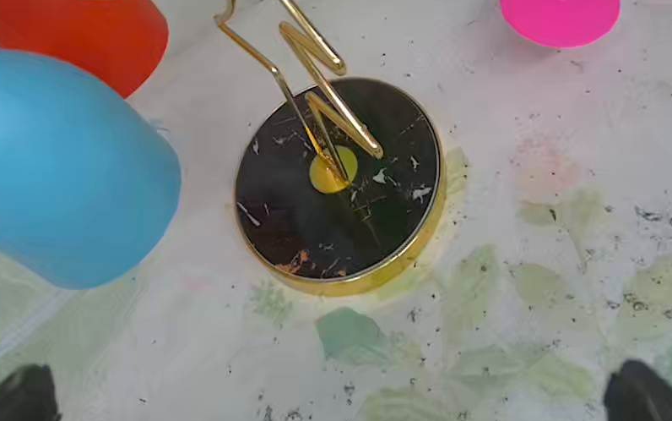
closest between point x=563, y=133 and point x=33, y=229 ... point x=33, y=229
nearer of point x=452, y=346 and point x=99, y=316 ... point x=452, y=346
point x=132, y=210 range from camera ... 25.2 cm
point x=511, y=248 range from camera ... 37.4 cm
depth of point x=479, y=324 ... 36.3 cm
